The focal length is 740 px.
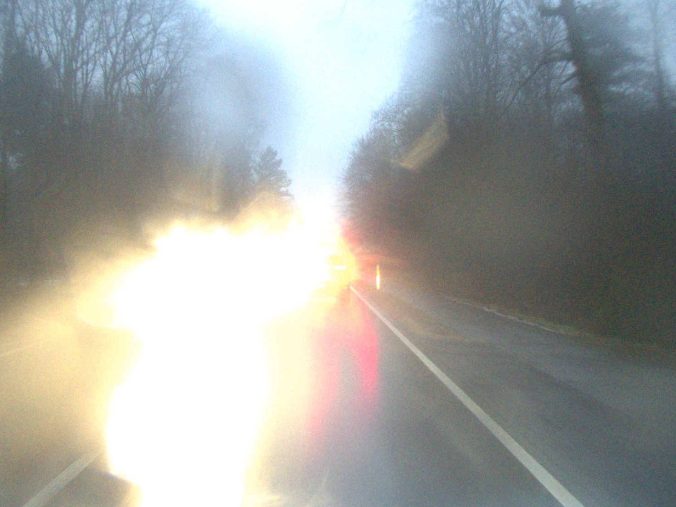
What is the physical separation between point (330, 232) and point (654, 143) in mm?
9760

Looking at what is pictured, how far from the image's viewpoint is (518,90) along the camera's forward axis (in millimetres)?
28621

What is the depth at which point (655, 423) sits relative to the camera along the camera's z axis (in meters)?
6.94

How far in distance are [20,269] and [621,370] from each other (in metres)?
26.7

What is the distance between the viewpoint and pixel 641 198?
72.9 ft

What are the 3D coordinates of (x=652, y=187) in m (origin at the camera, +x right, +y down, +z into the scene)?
(9.49, -1.88, 22.17)

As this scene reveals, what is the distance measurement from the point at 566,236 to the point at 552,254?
7.63 feet

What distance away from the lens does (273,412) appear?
719 centimetres

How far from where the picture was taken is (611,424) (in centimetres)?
710

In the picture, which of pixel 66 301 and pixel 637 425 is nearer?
pixel 637 425

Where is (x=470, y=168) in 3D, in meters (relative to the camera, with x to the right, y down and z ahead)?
(7.75, -4.73, 43.05)

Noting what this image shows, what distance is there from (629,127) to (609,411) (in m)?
17.5

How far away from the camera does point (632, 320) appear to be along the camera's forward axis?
2136 cm

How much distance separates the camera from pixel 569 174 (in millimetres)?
29199

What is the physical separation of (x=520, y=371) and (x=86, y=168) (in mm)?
34392

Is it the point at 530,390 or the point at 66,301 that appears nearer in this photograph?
the point at 530,390

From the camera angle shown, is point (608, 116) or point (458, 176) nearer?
point (608, 116)

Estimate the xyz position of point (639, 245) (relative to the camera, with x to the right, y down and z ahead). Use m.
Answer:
(9.04, -0.24, 22.05)

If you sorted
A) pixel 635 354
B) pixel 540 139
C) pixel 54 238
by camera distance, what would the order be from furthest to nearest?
pixel 54 238
pixel 540 139
pixel 635 354

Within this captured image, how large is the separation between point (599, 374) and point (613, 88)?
15.6 m

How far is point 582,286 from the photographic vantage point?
3043 centimetres

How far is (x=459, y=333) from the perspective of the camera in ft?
48.4

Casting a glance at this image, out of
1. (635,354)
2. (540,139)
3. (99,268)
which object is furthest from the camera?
(99,268)
